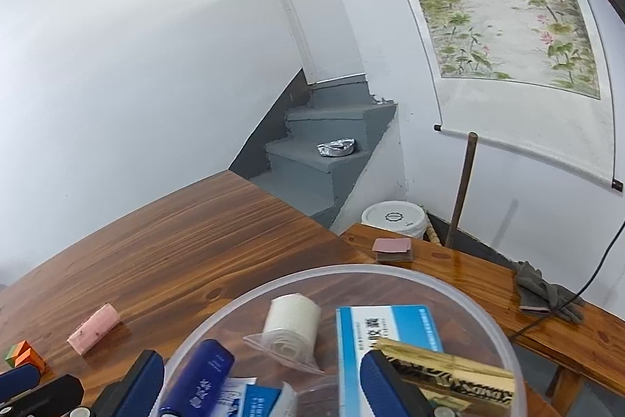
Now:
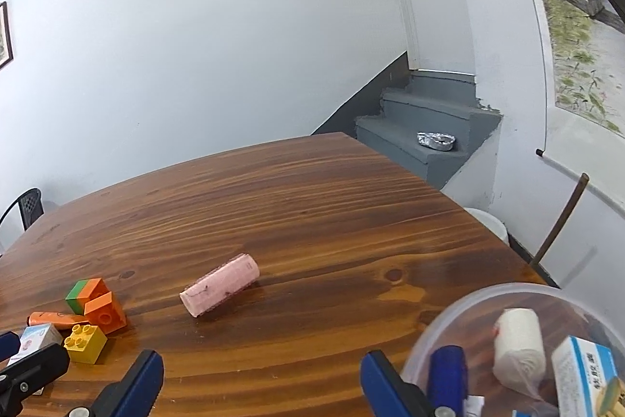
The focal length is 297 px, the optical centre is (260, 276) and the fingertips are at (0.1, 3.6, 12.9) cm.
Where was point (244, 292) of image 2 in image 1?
[113, 331]
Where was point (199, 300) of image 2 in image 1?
[78, 342]
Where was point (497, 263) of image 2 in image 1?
[317, 257]
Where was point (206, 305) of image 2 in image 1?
[84, 344]
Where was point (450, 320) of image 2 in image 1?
[218, 319]
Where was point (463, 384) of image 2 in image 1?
[214, 370]
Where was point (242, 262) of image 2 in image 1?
[104, 310]
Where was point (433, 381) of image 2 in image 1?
[186, 371]
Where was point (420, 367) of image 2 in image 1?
[179, 361]
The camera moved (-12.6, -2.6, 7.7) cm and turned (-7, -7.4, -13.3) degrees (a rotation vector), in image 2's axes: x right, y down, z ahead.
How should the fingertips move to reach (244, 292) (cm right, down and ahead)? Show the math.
In image 1: (113, 331)
Lens distortion: too large to triangulate
Depth ~ 26.8 cm
Right of the camera = (x - centre x) * depth / focal length = (244 - 260) * 26.8 / 297 = -1.4 cm
Down from the camera = (y - centre y) * depth / focal length = (292 - 276) * 26.8 / 297 = 1.4 cm
Offset = (right, down, depth) - fingertips = (-1.4, 1.4, 26.8) - (0.1, 3.6, 12.9) = (-1.5, -2.2, 13.9) cm
Between the fingers? no
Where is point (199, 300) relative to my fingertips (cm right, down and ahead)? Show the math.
In image 1: (78, 342)
Lens distortion: too large to triangulate
Depth ~ 24.0 cm
Right of the camera = (x - centre x) * depth / focal length = (199 - 260) * 24.0 / 297 = -4.9 cm
Down from the camera = (y - centre y) * depth / focal length = (300 - 276) * 24.0 / 297 = 1.9 cm
Offset = (right, down, depth) - fingertips = (-4.9, 1.9, 24.0) - (0.1, 3.6, 12.9) = (-5.0, -1.7, 11.1) cm
Between the fingers? no
